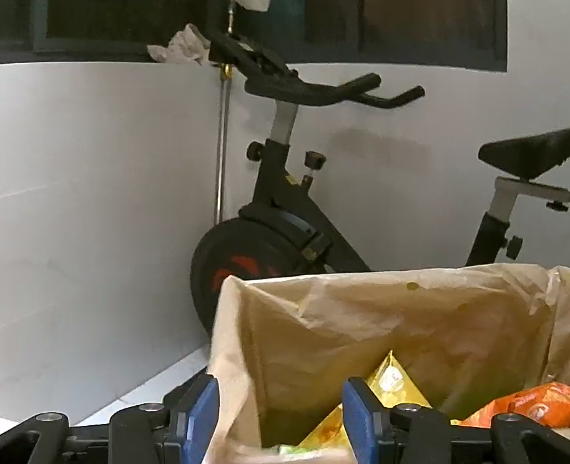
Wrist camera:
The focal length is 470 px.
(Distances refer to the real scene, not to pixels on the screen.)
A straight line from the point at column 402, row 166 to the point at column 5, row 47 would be 1.13 metres long.
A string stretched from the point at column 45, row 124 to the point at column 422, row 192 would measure 1.00 metres.
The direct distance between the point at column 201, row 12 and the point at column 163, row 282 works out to 0.97 metres.
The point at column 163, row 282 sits 1.40 metres from the camera.
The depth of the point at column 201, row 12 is 1.56 metres.
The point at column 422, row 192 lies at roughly 1.28 metres from the camera.
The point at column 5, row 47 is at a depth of 0.97 metres.
